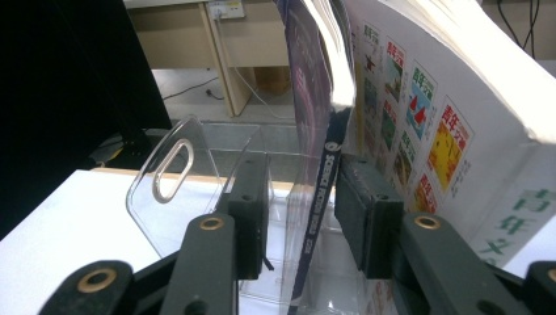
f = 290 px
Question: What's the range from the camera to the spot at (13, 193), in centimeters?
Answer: 116.7 centimeters.

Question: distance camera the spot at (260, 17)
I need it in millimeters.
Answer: 1417 millimeters.

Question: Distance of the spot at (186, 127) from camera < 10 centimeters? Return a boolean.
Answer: False

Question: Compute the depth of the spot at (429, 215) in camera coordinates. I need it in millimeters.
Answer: 70 millimeters.

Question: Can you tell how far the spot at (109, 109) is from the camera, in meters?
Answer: 1.466 meters.

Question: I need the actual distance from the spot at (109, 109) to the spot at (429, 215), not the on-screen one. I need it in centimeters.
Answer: 168.5 centimeters.

